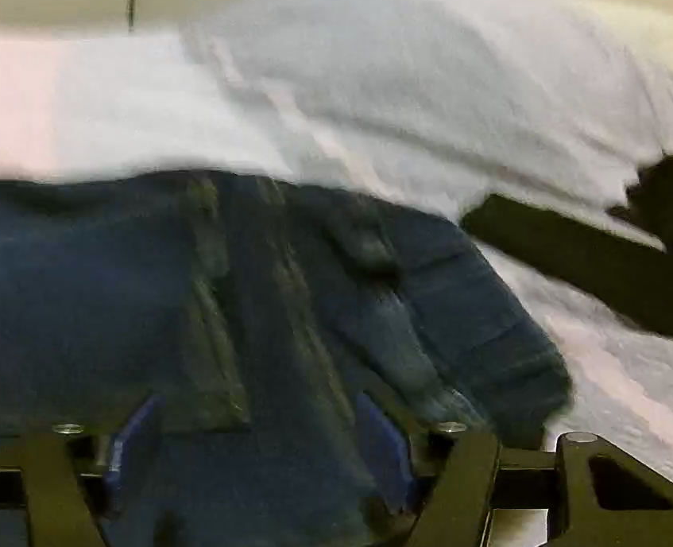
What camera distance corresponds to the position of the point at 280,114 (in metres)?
0.647

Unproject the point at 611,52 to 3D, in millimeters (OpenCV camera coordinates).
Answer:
(396, -300, 731)

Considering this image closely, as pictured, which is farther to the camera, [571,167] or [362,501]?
[571,167]

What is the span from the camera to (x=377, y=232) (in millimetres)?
267

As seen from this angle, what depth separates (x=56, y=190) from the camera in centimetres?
27.6

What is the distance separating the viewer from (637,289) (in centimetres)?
36.7

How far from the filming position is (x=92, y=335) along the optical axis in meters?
0.220

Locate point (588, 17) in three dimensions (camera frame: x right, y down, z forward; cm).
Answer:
(39.1, -37.4, 77.7)

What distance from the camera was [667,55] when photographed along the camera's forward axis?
0.729 m

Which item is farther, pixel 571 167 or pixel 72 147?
pixel 571 167

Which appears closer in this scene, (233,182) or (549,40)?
(233,182)

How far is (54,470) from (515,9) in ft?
2.834

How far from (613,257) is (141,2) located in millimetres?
2090

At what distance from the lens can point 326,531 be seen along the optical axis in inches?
6.71

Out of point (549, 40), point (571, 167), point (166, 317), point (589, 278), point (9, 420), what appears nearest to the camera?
point (9, 420)

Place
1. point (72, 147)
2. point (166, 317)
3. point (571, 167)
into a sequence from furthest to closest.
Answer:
point (571, 167) → point (72, 147) → point (166, 317)

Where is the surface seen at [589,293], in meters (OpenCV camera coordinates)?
(0.166, 0.014, 0.363)

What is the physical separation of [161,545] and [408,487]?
95 mm

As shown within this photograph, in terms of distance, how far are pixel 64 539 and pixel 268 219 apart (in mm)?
218

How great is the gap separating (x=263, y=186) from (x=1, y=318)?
0.137m

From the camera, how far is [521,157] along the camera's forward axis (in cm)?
60.4

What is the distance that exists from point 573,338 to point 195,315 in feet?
0.670

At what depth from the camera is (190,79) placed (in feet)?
2.482
